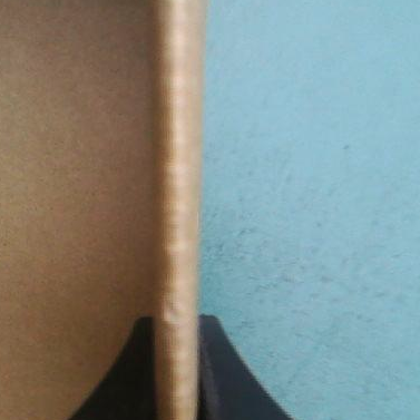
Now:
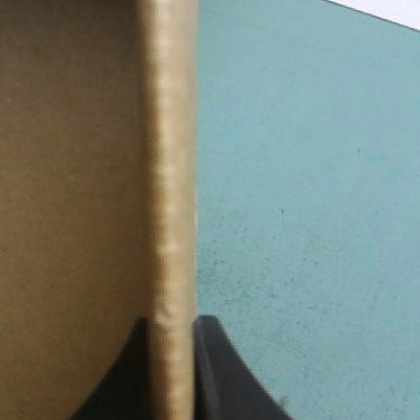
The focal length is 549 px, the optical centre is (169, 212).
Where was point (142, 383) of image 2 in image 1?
on the gripper
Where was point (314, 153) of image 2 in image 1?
[401, 50]
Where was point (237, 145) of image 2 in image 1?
[279, 41]
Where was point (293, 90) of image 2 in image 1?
out of view
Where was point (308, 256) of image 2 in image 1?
[383, 217]
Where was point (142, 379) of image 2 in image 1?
on the gripper
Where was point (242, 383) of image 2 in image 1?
on the gripper
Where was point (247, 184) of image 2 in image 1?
[294, 105]
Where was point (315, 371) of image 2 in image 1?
[388, 387]
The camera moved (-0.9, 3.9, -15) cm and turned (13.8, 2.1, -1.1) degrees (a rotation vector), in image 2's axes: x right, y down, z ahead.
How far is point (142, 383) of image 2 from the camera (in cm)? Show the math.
Same point in image 1: it moves with the camera, so can't triangulate
Estimated depth ≈ 9.0 cm
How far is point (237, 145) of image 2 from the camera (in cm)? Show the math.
Same point in image 1: (279, 41)
Lens distortion: small
With the camera's turn undone = (279, 41) rotated by (-13.8, -2.1, 1.1) degrees = (256, 181)
Disparity in y = 181 - 145 = 36 px
Pixels from centre = 181 - 212 = -31 px
Depth = (focal length * move down - pixels from centre * move ahead) / disparity = (549 * 3.9 - (-31) * (-15)) / 36 = (2141.1 - 465) / 36 = 1676.1 / 36 = 46.6 cm
